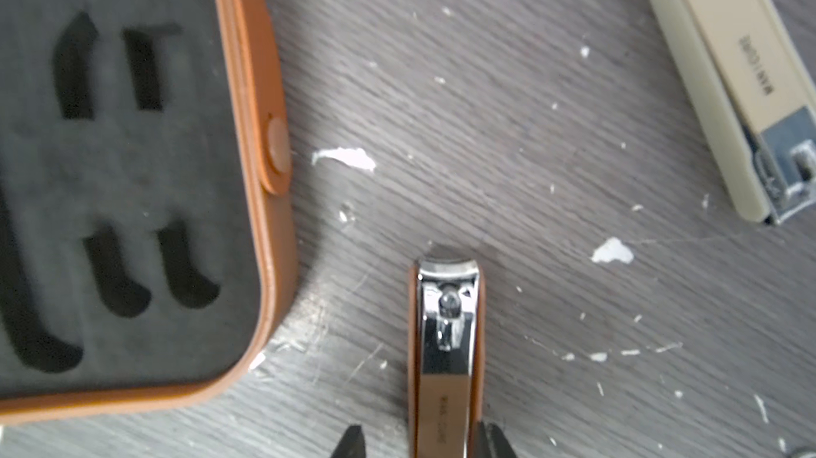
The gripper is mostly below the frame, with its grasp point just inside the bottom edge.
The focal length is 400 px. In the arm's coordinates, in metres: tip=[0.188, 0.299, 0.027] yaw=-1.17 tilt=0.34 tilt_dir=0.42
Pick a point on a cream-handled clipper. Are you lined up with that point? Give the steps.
Cream-handled clipper: pixel (448, 286)
Spot straight below the gripper: (439, 441)
Error right in the picture ≈ 0.002 m
Error up in the picture ≈ 0.035 m
Picture right, in the arm's axes = (cos(yaw), sin(yaw)) = (cos(-1.17), sin(-1.17)) = (0.390, -0.921)
Picture up, in the arm's axes = (-sin(yaw), cos(yaw)) = (0.921, 0.390)
Move = error right × picture right + error up × picture up = 0.002 × (0.390, -0.921) + 0.035 × (0.921, 0.390) = (0.033, 0.012) m
Target = tip + move = (0.188, 0.299) + (0.033, 0.012) = (0.221, 0.311) m
Length of the move = √(0.033² + 0.012²) = 0.035 m
Lined up (within 0.02 m)? 0.035 ≥ 0.02, so no
